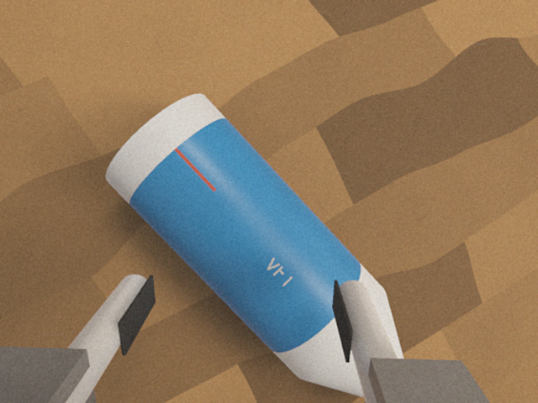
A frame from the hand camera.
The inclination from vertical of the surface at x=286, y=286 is 82°.
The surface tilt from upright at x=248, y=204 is 76°.
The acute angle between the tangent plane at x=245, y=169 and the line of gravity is 54°.
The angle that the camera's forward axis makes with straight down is 8°.
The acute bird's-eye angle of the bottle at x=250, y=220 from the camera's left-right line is 47°.
